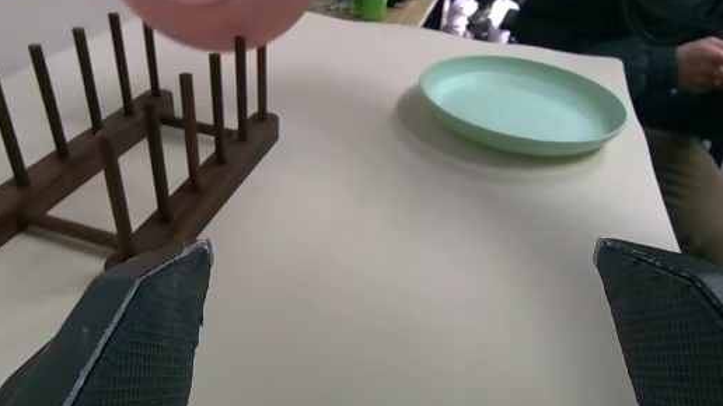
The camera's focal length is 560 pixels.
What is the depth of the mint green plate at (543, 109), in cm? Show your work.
True size ≈ 18.6 cm
Edge pixels: (422, 87), (624, 125)
Size in pixels = √((624 − 422)² + (125 − 87)²) = 206 px
Depth = focal length × true size ÷ size in pixels = 560 × 18.6 ÷ 206 = 50.6 cm
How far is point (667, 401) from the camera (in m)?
0.08
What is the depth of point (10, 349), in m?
0.27
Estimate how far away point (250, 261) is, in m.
0.33
